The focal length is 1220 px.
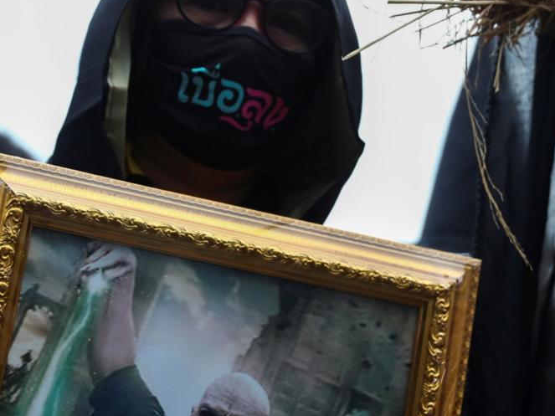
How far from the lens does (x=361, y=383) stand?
6.44 ft

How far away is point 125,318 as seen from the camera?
1.94 m

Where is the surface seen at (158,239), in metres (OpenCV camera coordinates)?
(-0.19, 0.05, 1.95)

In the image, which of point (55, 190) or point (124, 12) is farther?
point (124, 12)

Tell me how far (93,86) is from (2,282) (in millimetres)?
712

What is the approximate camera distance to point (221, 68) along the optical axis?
8.17 feet

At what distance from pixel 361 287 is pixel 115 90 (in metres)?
0.80

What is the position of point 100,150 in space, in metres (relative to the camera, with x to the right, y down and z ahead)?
(-0.36, -0.12, 2.51)

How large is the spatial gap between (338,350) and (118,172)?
73 centimetres

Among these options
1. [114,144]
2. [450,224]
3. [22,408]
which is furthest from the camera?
[450,224]

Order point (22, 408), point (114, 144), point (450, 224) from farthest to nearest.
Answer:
point (450, 224) > point (114, 144) > point (22, 408)

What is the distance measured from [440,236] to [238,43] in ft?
3.13

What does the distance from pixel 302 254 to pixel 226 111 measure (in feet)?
1.99

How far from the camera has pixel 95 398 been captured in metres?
1.92

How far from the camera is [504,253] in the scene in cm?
277

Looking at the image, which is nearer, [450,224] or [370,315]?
[370,315]

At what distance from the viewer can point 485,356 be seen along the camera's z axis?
2682mm

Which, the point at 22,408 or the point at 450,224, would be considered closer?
the point at 22,408

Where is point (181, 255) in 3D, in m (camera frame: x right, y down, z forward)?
(-0.15, 0.08, 1.96)

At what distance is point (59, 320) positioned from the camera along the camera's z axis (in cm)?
192

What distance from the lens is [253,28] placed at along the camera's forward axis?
2.56m

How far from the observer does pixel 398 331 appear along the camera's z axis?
77.8 inches

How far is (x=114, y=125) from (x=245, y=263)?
2.18ft
